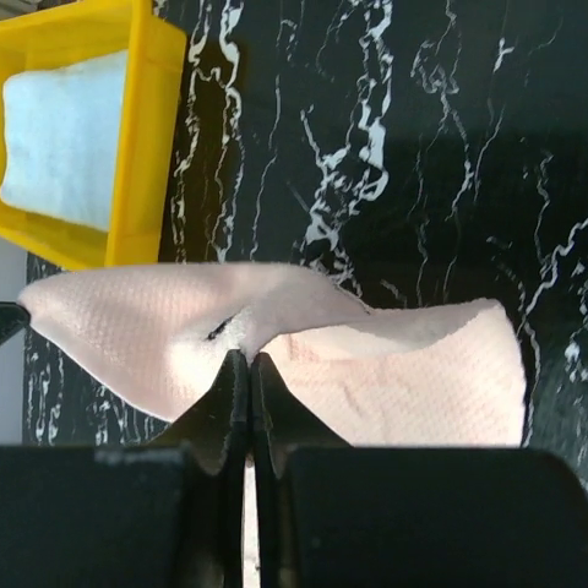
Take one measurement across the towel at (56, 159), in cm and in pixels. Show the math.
Real size ≈ 16.6 cm
Opposite edges: (51, 215), (66, 68)
Apparent size = √((66 - 51)² + (215 - 68)²) = 148 px
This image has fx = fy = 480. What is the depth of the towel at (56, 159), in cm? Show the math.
Depth = focal length · real size / apparent size = 480 · 16.6 / 148 = 53.8 cm
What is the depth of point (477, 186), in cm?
27.1
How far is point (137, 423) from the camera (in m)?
0.513
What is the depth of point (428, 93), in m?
0.286
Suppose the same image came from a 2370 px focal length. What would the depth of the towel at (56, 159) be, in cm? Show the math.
Depth = focal length · real size / apparent size = 2370 · 16.6 / 148 = 265.8 cm
